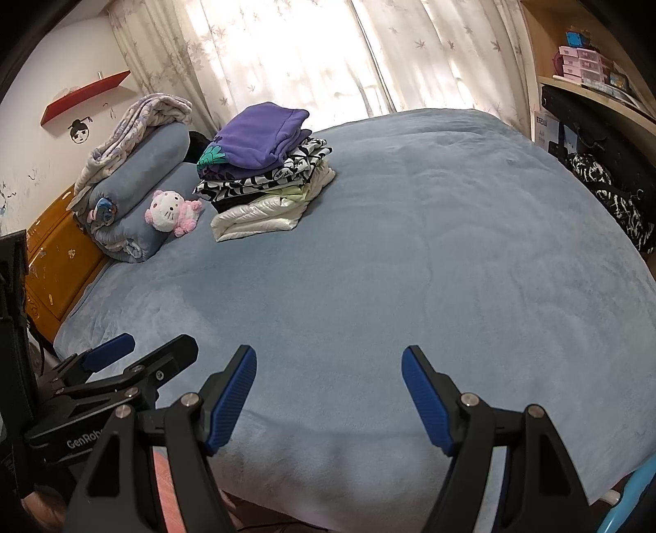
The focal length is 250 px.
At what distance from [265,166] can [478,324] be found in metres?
0.52

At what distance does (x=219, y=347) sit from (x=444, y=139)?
0.92m

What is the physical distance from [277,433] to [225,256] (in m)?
0.48

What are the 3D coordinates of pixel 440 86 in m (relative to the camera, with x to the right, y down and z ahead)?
(0.599, -1.043, 0.937)

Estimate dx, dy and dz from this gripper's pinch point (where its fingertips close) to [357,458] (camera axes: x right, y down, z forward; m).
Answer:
(0.031, 0.160, 0.099)

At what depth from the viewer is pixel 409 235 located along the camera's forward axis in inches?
17.98

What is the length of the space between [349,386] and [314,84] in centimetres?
148.7

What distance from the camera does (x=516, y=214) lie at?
40.3cm

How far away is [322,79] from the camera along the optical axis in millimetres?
1073

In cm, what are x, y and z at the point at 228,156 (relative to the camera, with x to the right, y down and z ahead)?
(-23.4, -29.4, 50.2)

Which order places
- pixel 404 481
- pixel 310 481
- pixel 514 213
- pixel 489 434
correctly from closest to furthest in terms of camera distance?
pixel 489 434 < pixel 404 481 < pixel 310 481 < pixel 514 213

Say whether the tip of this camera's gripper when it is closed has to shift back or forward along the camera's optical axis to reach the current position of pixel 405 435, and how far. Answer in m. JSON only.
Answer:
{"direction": "forward", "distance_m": 0.103}

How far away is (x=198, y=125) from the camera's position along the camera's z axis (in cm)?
127.9

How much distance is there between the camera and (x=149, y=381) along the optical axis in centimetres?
9.5

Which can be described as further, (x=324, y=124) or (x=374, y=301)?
(x=324, y=124)

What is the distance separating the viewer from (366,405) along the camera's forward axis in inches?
10.76

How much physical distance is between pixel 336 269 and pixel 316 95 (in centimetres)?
125.6

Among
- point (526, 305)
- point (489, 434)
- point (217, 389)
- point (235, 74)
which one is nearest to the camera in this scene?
point (489, 434)

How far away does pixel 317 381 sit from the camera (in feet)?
1.03

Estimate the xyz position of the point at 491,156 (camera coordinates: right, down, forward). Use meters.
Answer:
(0.498, -0.385, 0.580)

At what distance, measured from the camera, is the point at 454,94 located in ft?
3.10

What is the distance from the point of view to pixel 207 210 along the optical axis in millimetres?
922

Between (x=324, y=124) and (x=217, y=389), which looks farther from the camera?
(x=324, y=124)

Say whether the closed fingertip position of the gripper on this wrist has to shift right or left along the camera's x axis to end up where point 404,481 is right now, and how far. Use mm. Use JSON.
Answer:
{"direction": "right", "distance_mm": 79}

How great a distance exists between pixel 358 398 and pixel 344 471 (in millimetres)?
94

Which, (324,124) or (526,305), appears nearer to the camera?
(526,305)

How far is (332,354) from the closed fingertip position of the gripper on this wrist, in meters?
0.21
